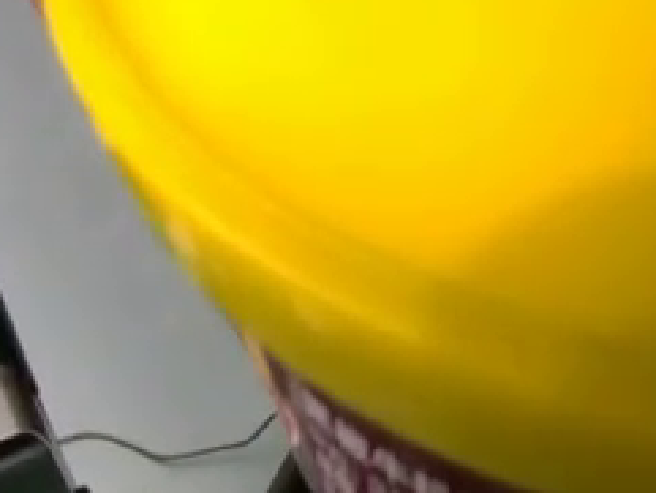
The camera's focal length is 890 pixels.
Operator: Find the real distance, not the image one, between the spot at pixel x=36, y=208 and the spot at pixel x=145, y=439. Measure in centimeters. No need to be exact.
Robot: 57 centimeters.
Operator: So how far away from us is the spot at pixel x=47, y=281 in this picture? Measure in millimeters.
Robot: 1685 millimeters.
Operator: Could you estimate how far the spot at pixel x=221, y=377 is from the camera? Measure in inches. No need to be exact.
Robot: 58 inches.
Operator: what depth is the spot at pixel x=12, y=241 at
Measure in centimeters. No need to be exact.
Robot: 176 centimeters.
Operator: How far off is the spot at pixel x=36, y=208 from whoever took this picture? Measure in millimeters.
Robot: 1802 millimeters.
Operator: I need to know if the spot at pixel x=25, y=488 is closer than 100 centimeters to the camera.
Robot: Yep.
